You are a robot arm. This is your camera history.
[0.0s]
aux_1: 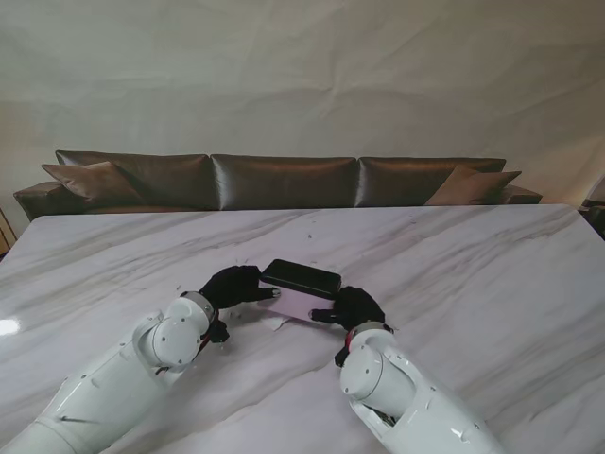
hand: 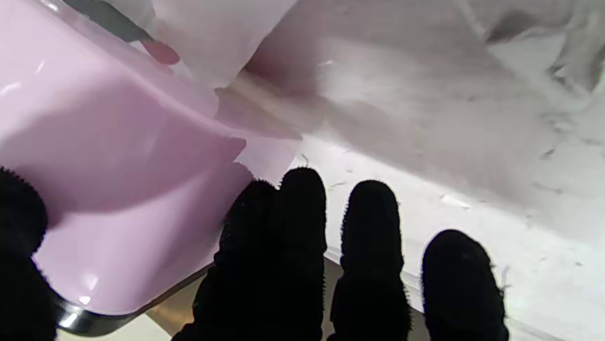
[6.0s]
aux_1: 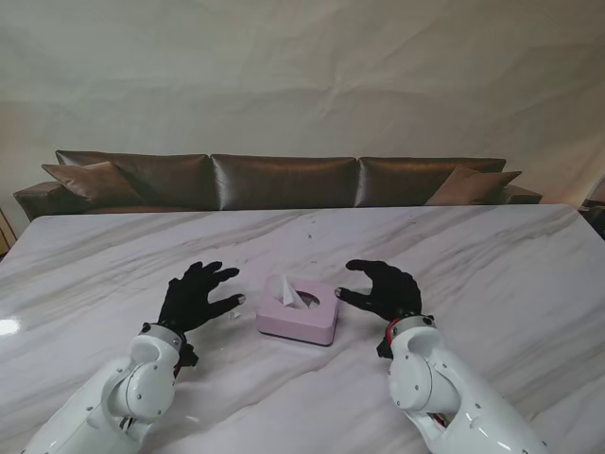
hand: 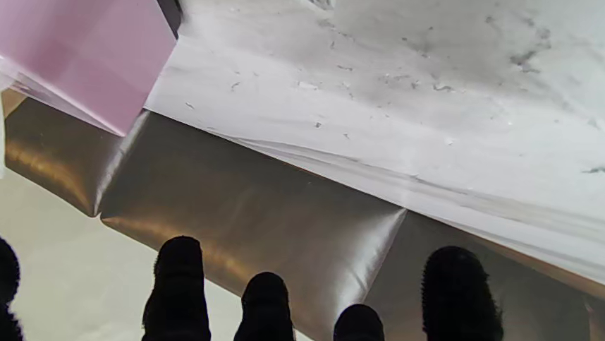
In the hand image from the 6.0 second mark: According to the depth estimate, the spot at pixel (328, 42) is 18.6 cm from the camera.
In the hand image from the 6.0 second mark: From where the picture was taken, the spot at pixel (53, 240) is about 54.9 cm away.
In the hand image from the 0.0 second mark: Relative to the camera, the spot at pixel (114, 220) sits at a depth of 10.2 cm.
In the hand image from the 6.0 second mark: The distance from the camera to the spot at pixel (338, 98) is 24.5 cm.
